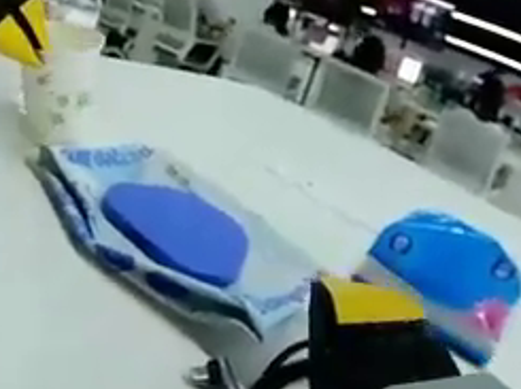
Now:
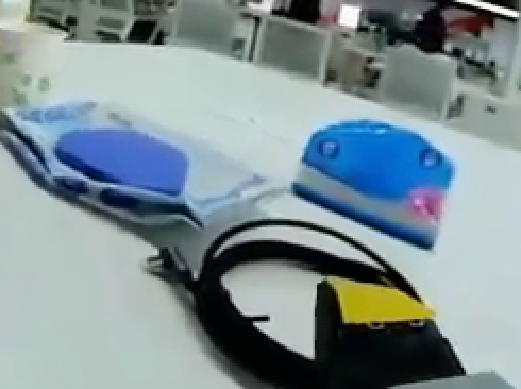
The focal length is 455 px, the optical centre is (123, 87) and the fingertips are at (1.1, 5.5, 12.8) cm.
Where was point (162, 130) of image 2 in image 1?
[219, 195]
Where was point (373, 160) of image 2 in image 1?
[444, 263]
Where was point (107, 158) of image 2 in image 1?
[159, 227]
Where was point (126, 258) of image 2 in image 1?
[166, 361]
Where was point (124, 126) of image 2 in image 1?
[180, 185]
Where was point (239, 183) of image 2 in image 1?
[301, 281]
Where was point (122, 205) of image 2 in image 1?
[170, 292]
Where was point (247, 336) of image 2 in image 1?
out of view
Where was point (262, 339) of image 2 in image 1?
out of view
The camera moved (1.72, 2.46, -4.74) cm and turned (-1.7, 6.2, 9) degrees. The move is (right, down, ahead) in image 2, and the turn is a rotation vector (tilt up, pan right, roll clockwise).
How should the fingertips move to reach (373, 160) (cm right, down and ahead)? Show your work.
Same point in image 1: (444, 263)
Lens distortion: too large to triangulate
Depth ≈ 32.0 cm
Right of the camera ≈ 19.9 cm
Down from the camera ≈ 5.8 cm
Offset = (right, down, depth) - fingertips = (19.9, 5.8, 32.0) - (1.1, 5.5, 12.8) = (18.8, 0.3, 19.2) cm
Is that point where the fingertips would close? no
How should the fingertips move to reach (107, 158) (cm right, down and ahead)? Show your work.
Same point in image 1: (159, 227)
Lens distortion: small
With the camera's turn undone = (159, 227) rotated by (1.7, -6.2, -9) degrees = (130, 208)
Disparity in y = 208 - 158 = 50 px
Pixels from centre = 208 - 87 = 121 px
Depth = (focal length * move down - pixels from centre * move ahead) / disparity = (455 * 2.46 - 121 * (-4.74)) / 50 = (1119.3 - (-573.54)) / 50 = 1692.84 / 50 = 33.9 cm
Right of the camera = (x - centre x) * depth / focal length = (107 - 123) * 33.9 / 455 = -1.2 cm
Down from the camera = (y - centre y) * depth / focal length = (158 - 87) * 33.9 / 455 = 5.3 cm
Offset = (right, down, depth) - fingertips = (-1.2, 5.3, 33.9) - (1.1, 5.5, 12.8) = (-2.3, -0.2, 21.1) cm
Is that point where the fingertips would close? no
